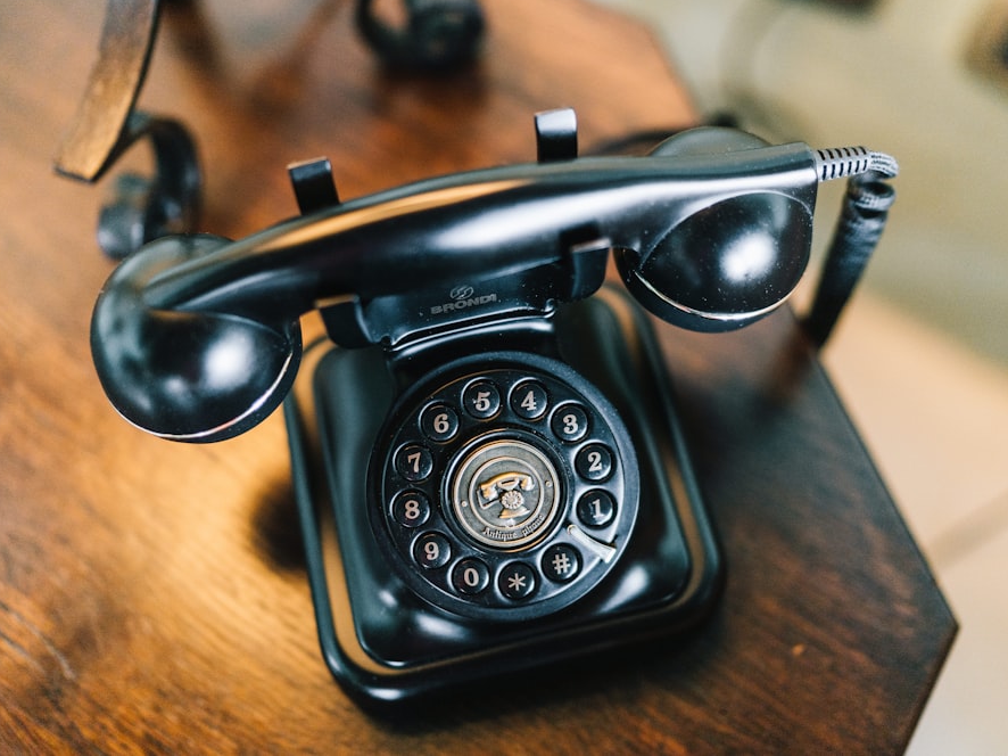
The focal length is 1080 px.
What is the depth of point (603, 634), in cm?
35.4
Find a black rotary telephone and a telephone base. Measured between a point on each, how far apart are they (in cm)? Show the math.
Black rotary telephone: at (478, 384), depth: about 35.1 cm
Telephone base: at (484, 649), depth: about 34.8 cm
Offset across the image: about 8.6 cm
Depth offset = 35.1 - 34.8 = 0.3 cm
Straight-line distance = sqrt(offset across the image^2 + depth offset^2) = sqrt(8.6^2 + 0.3^2) = 8.6 cm
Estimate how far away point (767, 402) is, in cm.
42.7
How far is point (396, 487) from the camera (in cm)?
34.8
